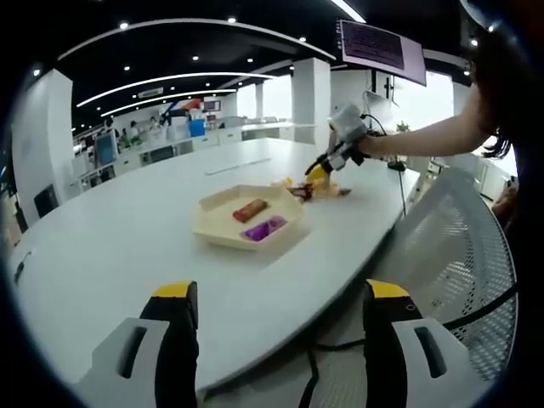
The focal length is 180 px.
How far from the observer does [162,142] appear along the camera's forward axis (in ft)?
6.219

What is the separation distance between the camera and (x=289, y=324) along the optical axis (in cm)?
16.4

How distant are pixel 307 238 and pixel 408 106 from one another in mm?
4446

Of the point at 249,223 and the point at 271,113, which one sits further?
the point at 271,113

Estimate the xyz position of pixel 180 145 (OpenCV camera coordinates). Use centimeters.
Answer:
(-169.9, -104.1, 263.5)

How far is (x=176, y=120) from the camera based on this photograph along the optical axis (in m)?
2.008

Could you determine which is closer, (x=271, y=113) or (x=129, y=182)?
(x=129, y=182)

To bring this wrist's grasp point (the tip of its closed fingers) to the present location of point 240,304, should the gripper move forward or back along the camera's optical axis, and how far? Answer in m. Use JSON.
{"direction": "forward", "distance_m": 0.062}

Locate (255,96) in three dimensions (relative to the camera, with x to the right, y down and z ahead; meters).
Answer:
(-0.793, -3.642, 5.136)

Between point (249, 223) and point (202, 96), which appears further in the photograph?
point (202, 96)

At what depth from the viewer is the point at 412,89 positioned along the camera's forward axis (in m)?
2.534

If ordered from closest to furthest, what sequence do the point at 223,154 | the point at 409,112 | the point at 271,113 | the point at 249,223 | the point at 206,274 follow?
the point at 206,274
the point at 249,223
the point at 223,154
the point at 409,112
the point at 271,113

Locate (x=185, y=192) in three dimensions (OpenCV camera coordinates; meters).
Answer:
(-0.275, -0.040, 0.478)

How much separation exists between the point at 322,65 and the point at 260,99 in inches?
94.11

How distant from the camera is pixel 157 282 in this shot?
200 mm

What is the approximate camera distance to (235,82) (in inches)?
197.08

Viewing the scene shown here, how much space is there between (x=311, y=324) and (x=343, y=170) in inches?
22.48

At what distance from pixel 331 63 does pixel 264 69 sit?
6.528ft

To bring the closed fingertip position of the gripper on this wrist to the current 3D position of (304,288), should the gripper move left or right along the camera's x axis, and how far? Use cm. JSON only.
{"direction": "right", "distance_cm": 3.5}

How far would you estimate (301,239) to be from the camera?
29.7 cm

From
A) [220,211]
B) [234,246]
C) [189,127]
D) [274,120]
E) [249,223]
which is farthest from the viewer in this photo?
[274,120]

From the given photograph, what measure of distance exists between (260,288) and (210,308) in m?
0.069

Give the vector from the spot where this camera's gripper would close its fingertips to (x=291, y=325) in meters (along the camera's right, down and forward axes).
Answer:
(0.016, 0.078, 0.039)

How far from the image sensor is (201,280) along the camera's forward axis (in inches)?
8.46

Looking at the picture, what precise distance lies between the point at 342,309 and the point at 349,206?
0.850 ft

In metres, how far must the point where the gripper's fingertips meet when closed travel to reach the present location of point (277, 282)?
0.105

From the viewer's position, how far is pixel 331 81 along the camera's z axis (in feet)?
13.083
